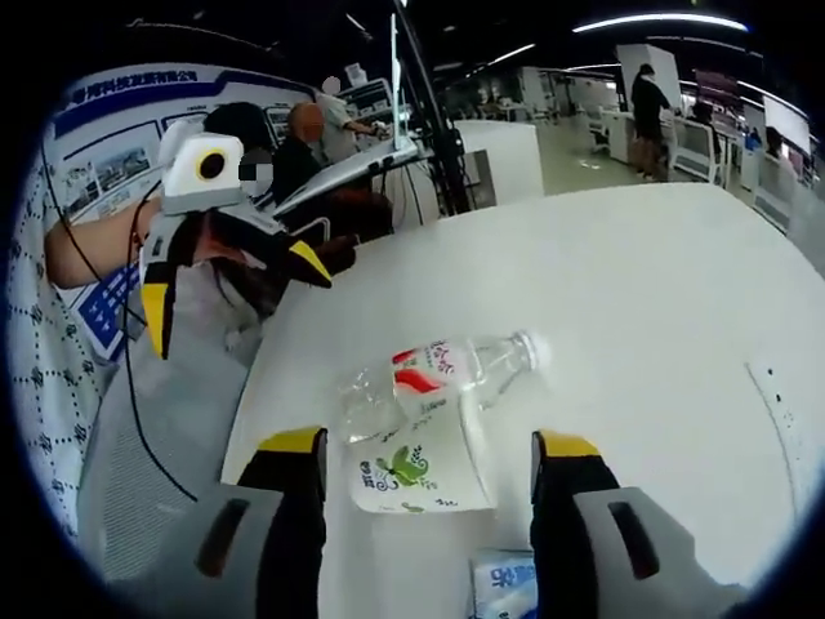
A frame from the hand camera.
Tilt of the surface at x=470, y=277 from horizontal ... 0°
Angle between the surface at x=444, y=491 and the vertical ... 36°
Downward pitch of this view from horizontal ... 39°
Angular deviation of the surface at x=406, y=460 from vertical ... 74°
